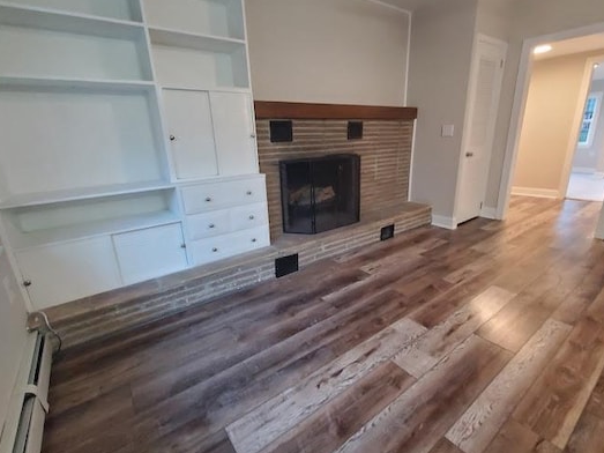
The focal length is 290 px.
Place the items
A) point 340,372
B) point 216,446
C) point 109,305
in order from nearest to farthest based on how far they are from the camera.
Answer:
point 216,446 < point 340,372 < point 109,305

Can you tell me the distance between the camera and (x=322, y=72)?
2.88 meters

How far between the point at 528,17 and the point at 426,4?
1081 millimetres

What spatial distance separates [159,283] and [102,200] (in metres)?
0.73

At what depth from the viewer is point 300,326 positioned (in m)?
1.82

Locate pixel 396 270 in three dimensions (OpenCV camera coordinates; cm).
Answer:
(80, 37, 246)

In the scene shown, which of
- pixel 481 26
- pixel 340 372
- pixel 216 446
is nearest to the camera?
pixel 216 446

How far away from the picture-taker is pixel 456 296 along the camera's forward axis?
2.06 metres

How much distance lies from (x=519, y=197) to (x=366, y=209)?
3.09 m

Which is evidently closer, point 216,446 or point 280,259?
point 216,446

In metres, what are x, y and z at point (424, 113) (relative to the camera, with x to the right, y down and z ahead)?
(1.46, -1.34, 3.42)

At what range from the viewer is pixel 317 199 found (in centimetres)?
282

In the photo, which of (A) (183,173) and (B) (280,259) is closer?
(A) (183,173)

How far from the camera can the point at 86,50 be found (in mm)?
1828

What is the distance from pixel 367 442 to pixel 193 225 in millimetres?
1648

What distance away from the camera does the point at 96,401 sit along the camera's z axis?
137 cm

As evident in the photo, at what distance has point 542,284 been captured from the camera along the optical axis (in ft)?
7.10

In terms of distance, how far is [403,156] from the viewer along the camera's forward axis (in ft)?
11.9

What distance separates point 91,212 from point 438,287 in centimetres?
255

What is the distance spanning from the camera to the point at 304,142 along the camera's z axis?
2777 mm

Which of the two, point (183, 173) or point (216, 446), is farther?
point (183, 173)

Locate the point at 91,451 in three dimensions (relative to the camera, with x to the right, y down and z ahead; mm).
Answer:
(-808, 862, 1161)

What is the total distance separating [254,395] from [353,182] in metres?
2.20
